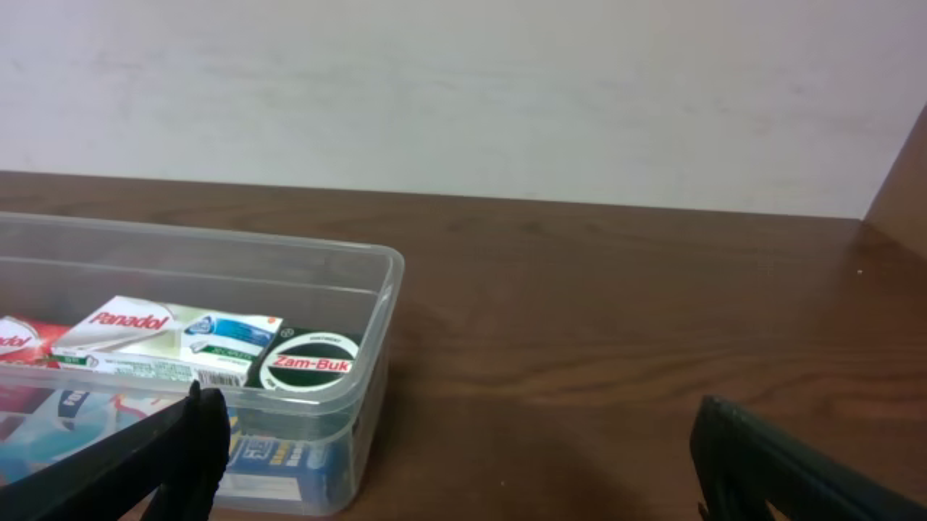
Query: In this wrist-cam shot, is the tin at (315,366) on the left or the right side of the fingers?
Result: Left!
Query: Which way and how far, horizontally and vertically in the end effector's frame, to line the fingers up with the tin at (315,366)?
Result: Go 83 mm to the left and 97 mm down.
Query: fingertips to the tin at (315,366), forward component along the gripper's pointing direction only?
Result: Around 146 mm to go.
